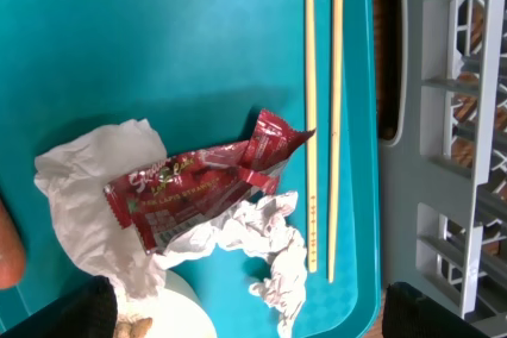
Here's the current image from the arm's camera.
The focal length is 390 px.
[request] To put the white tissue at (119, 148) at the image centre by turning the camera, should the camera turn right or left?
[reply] left
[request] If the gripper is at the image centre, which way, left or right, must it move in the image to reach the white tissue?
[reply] left
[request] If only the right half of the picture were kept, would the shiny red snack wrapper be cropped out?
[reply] yes
